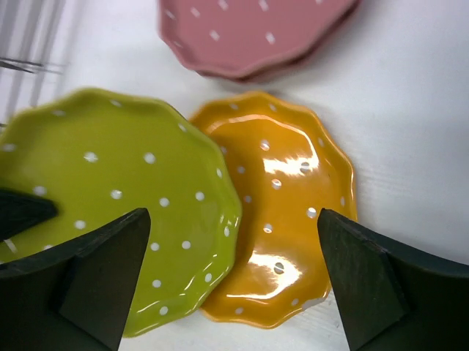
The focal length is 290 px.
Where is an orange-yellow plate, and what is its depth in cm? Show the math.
Position in the image: (289, 171)
Opposite edges: (270, 95), (282, 322)
Size in the image = √((282 − 270)² + (322 − 95)²) = 227 px
Real size ≈ 17.8 cm
Depth = focal length × real size / size in the image = 290 × 17.8 / 227 = 22.7 cm
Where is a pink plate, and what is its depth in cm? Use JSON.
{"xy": [231, 39], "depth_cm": 25.4}
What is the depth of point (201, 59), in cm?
26.3
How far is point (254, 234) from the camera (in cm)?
25.0
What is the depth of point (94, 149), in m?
0.211
